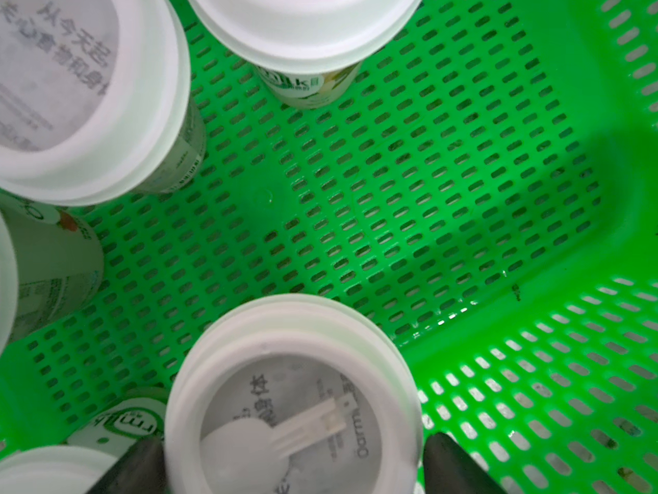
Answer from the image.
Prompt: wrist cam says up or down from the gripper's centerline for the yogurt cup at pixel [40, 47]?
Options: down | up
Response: up

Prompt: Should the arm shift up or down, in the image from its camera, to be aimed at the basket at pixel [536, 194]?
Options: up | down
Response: up

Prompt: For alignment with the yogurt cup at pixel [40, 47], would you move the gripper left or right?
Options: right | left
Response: left

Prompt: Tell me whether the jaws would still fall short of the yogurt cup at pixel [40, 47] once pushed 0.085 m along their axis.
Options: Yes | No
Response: No

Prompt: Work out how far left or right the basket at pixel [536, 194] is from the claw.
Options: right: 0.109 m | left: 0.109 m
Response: right: 0.109 m

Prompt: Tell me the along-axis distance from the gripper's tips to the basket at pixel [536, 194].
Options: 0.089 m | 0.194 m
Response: 0.089 m

